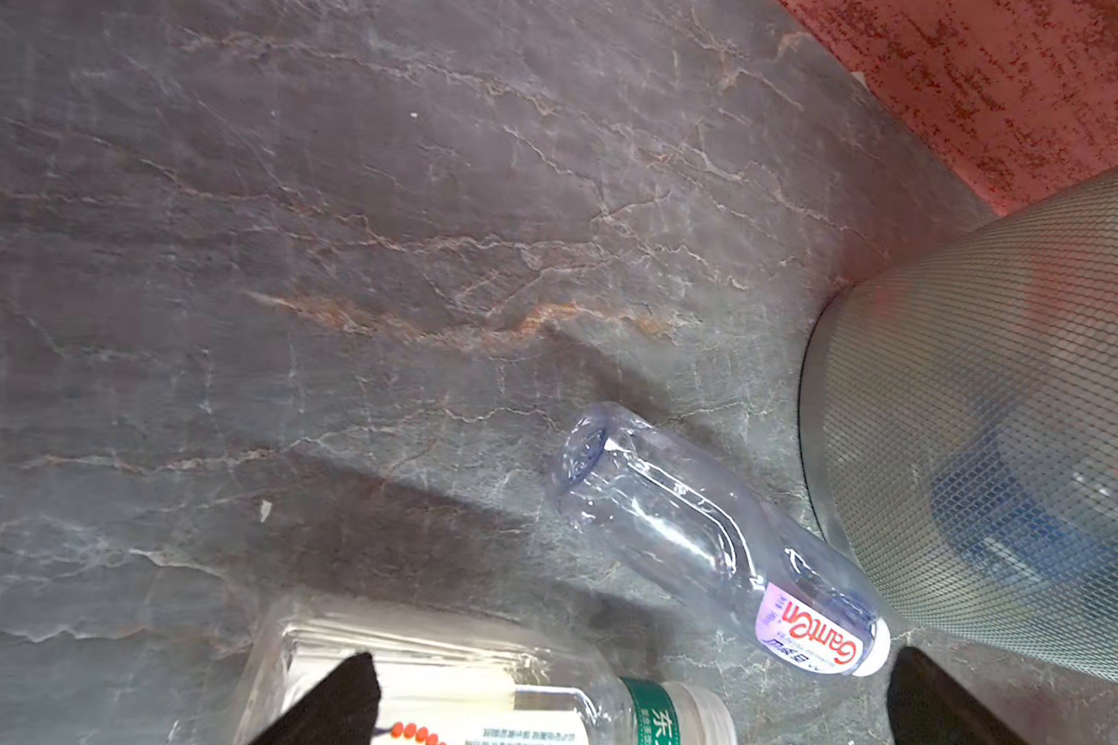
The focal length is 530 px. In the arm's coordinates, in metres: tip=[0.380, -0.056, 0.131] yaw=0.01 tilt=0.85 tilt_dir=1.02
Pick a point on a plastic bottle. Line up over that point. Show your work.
Plastic bottle: at (641, 486)
Where the gripper would land: (455, 595)
Offset right in the image: about 0.049 m
Offset up in the image: about 0.037 m
Image right, in the arm's axes = (cos(yaw), sin(yaw)) = (cos(0.01), sin(0.01)) = (1.000, 0.010)
Image up, in the arm's axes = (-sin(yaw), cos(yaw)) = (-0.010, 1.000)
Move = offset right * image right + offset up * image up = 0.049 * (1.000, 0.010) + 0.037 * (-0.010, 1.000) = (0.049, 0.037) m
Goal = tip + move = (0.380, -0.056) + (0.049, 0.037) = (0.429, -0.019) m
Distance to move = sqrt(0.049^2 + 0.037^2) = 0.061 m
Already lined up (within 0.02 m)? 0.061 >= 0.02, so no
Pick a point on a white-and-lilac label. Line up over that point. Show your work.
White-and-lilac label: at (796, 632)
Where the gripper would land: (455, 595)
Offset right in the image: about 0.125 m
Offset up in the image: about -0.017 m
Image right, in the arm's axes = (cos(yaw), sin(yaw)) = (cos(0.01), sin(0.01)) = (1.000, 0.010)
Image up, in the arm's axes = (-sin(yaw), cos(yaw)) = (-0.010, 1.000)
Move = offset right * image right + offset up * image up = 0.125 * (1.000, 0.010) + (-0.017) * (-0.010, 1.000) = (0.125, -0.016) m
Goal = tip + move = (0.380, -0.056) + (0.125, -0.016) = (0.505, -0.072) m
Distance to move = sqrt(0.125^2 + (-0.016)^2) = 0.126 m
Already lined up (within 0.02 m)? 0.126 >= 0.02, so no
